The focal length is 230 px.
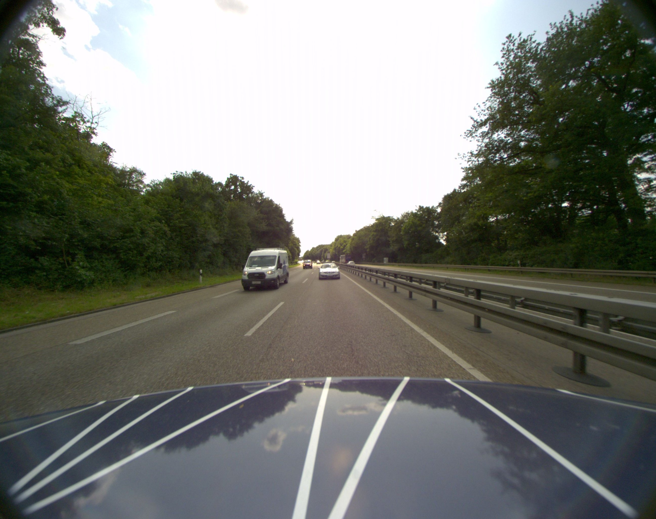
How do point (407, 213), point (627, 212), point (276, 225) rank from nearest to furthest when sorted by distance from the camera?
1. point (627, 212)
2. point (276, 225)
3. point (407, 213)

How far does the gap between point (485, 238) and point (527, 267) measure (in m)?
7.56

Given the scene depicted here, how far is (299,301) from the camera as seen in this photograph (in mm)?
9780

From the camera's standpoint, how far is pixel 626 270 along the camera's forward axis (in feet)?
50.1

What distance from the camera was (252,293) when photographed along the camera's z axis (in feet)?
42.0

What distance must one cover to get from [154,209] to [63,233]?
5.93 m

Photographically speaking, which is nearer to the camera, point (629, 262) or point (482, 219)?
point (629, 262)

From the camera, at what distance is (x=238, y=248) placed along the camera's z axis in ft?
94.9

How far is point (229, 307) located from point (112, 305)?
5.03 meters

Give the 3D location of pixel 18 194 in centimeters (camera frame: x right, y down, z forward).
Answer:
(-1179, -256, 873)

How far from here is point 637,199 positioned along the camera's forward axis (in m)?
13.9

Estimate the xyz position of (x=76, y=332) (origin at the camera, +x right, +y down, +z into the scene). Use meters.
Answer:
(-6.87, 1.91, 6.25)

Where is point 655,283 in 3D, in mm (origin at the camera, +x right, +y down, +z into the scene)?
(17289, 1140, 12206)

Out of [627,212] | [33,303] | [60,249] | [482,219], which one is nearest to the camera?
[33,303]

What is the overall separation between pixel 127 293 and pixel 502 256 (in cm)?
3463

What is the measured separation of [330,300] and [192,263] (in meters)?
16.4

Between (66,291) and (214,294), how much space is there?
599cm

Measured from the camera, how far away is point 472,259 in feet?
99.9

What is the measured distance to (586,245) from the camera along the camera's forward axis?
17196 millimetres

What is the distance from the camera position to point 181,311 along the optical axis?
28.2 ft

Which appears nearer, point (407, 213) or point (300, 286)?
point (300, 286)

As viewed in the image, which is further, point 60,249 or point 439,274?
point 439,274

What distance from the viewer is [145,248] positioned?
1493cm
